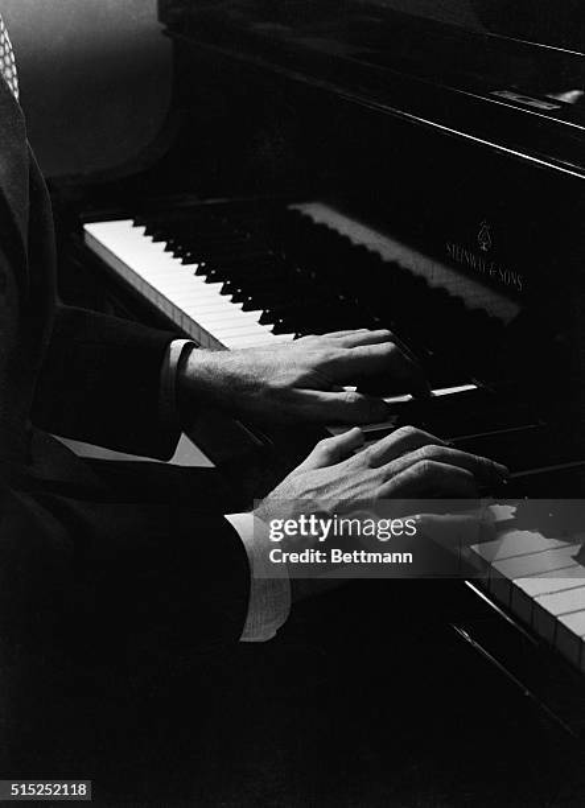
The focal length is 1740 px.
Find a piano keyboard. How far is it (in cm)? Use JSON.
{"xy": [177, 288], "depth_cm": 176.4}
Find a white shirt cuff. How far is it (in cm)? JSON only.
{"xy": [260, 588], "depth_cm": 135.5}
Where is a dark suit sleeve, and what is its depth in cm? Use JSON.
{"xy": [104, 383], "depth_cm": 170.2}
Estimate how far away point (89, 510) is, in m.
1.342
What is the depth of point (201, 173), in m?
2.010
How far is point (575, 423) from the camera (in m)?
1.355
